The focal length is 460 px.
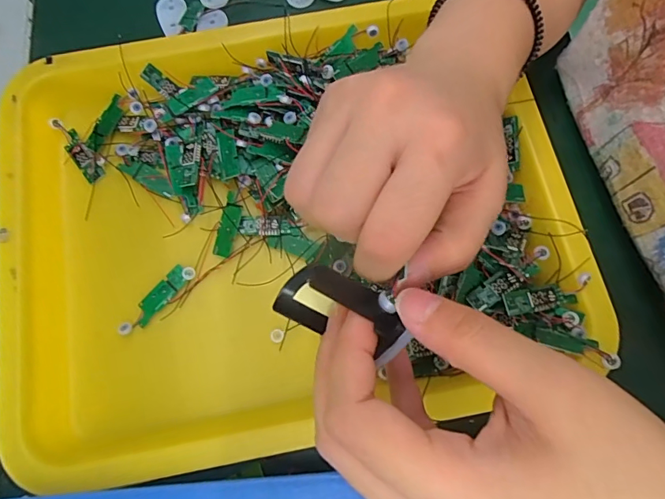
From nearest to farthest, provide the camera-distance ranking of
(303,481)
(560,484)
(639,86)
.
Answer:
(560,484) → (303,481) → (639,86)

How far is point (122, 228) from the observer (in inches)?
11.37

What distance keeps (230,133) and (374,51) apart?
111mm

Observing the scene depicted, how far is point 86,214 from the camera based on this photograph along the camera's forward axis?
0.293m

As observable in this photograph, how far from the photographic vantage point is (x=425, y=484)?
0.404ft

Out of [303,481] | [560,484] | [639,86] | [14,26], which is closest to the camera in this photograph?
[560,484]

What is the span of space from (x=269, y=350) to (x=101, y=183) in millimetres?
157

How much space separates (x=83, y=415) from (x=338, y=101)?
21.9cm

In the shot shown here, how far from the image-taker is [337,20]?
0.303 meters

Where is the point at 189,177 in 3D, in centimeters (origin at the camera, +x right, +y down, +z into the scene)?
(-8.9, -4.5, 27.8)

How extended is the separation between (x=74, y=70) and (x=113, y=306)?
0.158m

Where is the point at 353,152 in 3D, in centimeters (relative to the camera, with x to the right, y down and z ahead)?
(0.7, -3.2, 14.7)

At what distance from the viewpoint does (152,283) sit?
280 mm

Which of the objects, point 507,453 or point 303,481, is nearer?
point 507,453

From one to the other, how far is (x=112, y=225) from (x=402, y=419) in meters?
0.235

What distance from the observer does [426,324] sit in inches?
5.70

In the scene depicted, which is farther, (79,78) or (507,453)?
(79,78)

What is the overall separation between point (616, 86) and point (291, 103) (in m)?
0.190

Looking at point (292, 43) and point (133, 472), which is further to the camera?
point (292, 43)

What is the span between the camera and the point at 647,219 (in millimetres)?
259

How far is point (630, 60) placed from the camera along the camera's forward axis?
0.839 ft

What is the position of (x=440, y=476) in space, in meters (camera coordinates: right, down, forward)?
(0.028, 0.060, 0.123)

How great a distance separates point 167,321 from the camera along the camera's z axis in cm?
27.2
